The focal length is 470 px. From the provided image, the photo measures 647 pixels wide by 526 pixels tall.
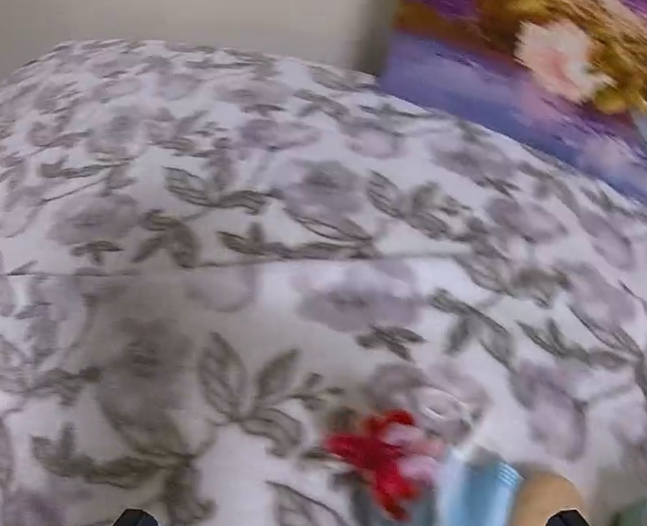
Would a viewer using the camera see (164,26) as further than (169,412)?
Yes

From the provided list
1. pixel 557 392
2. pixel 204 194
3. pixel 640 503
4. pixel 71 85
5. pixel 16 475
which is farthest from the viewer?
pixel 71 85

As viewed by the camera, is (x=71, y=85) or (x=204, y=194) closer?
(x=204, y=194)

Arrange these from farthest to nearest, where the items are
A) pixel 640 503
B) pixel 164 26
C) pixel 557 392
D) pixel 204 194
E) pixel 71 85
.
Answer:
pixel 164 26, pixel 71 85, pixel 204 194, pixel 557 392, pixel 640 503

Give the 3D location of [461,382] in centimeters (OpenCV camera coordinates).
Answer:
(7.8, 6.5, 25.0)

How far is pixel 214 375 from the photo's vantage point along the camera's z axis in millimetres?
247

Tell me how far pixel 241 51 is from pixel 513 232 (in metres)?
0.366

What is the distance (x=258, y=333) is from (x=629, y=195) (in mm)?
367

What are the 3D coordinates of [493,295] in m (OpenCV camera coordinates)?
(0.109, 0.018, 0.290)

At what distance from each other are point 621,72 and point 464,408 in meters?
0.325

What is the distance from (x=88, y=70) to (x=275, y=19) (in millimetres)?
231

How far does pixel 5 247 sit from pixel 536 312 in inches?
15.43

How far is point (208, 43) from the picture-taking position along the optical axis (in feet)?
1.757

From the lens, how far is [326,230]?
12.56 inches

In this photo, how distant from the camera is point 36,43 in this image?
62.0 cm

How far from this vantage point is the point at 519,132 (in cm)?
40.7

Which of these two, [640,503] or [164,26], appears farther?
[164,26]

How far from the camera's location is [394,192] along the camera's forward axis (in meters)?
0.348

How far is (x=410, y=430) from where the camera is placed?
18.7cm

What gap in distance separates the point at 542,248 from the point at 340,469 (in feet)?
0.724

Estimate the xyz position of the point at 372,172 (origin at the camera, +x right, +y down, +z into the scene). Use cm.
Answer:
(3.7, -7.1, 36.2)

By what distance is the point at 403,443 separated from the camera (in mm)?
184

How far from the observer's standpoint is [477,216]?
33.8cm
